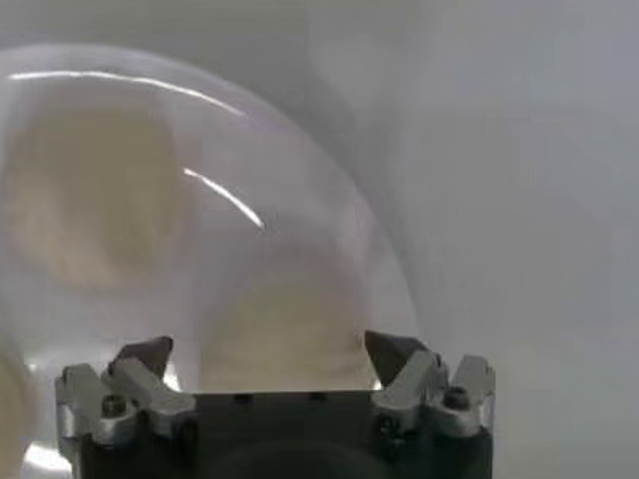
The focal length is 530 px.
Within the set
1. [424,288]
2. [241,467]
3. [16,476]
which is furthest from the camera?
[424,288]

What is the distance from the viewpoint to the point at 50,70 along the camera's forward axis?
0.231 metres

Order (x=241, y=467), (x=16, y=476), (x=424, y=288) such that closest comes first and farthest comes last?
1. (x=241, y=467)
2. (x=16, y=476)
3. (x=424, y=288)

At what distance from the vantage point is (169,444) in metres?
0.144

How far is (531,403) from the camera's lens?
29.8cm

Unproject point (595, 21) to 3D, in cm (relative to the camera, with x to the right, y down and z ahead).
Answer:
(15.8, -12.7, 32.2)

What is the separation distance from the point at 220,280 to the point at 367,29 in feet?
0.512

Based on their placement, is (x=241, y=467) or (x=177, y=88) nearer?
(x=241, y=467)

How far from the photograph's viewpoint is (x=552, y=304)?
1.000 feet

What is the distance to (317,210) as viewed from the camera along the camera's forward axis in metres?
0.262

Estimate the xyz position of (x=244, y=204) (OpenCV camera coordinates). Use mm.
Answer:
(-38, -17, 258)

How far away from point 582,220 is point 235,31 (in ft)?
0.714

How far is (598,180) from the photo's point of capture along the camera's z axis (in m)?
0.317

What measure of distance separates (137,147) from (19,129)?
55 millimetres

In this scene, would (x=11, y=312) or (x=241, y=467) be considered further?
(x=11, y=312)

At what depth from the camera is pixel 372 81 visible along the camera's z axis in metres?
0.286

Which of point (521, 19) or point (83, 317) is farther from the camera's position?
point (521, 19)

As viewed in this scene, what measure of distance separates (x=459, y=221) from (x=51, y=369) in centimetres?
22.0

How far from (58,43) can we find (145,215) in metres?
0.089

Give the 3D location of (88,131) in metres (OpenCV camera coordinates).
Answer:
(-0.110, -0.052, 0.239)

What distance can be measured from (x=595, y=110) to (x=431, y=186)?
0.111 metres

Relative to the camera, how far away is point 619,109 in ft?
1.060

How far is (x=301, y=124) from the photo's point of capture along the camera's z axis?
27.5 centimetres
